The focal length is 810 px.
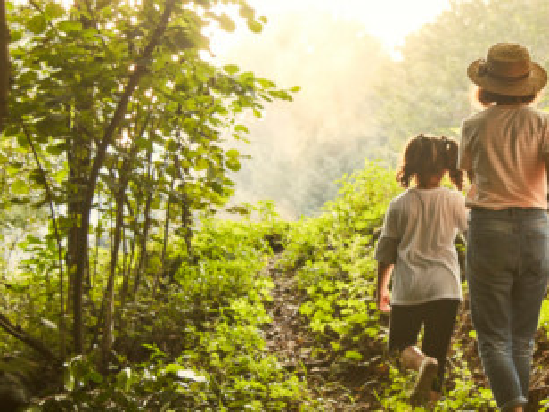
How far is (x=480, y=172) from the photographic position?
403 cm

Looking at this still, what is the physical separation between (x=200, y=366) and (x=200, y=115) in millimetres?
2462

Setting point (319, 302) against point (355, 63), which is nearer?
point (319, 302)

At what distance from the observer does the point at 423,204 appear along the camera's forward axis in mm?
4855

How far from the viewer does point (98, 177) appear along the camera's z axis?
559 centimetres

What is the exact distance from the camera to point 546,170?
4048mm

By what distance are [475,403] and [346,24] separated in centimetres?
6294

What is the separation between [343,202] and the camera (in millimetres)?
13132

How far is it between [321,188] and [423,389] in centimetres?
4775

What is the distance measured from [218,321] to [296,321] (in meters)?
1.40

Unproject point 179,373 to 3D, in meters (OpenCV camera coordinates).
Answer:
(-0.50, 0.91, 4.57)

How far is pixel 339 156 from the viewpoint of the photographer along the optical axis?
180 ft

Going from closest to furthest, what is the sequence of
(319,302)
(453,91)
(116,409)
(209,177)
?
(116,409), (209,177), (319,302), (453,91)

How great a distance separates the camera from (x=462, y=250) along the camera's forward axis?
8.65 meters

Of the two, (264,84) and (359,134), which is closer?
(264,84)

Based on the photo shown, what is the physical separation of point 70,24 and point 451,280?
260 cm

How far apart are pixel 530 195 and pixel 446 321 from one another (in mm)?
1175

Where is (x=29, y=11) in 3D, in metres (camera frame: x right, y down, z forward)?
(-1.46, -1.18, 5.31)

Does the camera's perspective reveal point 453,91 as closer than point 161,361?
No

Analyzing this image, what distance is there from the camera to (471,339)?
23.2 feet

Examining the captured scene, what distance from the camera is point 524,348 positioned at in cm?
407

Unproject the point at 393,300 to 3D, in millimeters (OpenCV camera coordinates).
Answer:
(725, 579, 4939)

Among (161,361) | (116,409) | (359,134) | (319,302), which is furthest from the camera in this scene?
(359,134)
